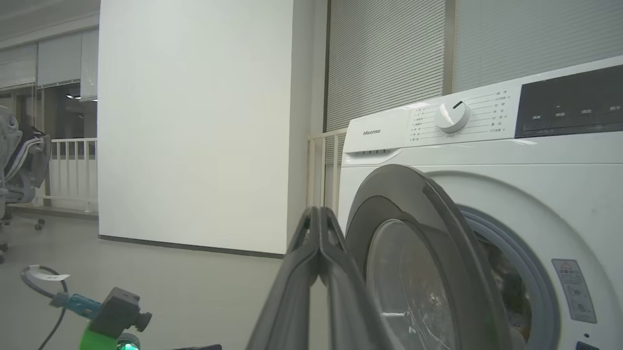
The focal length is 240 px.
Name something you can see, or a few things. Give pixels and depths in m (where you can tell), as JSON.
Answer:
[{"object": "door", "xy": [418, 204]}, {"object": "white wall", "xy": [194, 121], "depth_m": 1.689}, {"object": "office chair", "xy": [19, 161]}]

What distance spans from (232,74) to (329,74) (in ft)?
2.44

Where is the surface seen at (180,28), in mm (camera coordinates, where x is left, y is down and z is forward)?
(932, -1041, 1664)

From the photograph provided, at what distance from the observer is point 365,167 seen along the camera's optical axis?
1.823 ft

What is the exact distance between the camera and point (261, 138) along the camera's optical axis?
64.71 inches

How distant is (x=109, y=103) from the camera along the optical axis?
179.1 centimetres

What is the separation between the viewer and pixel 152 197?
1750mm

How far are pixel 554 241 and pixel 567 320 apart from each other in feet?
0.29

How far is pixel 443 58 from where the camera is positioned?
1151 millimetres

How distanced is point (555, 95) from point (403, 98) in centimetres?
112.3

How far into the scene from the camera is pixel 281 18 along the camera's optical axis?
1.51 m

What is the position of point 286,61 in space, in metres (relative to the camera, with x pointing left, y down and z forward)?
(0.156, -0.724, 1.527)

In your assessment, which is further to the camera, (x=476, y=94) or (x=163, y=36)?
(x=163, y=36)

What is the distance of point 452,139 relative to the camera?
0.39m

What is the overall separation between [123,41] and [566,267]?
2.54m

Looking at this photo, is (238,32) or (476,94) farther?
(238,32)

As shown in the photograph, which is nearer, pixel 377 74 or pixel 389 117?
pixel 389 117

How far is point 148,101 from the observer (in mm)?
1738
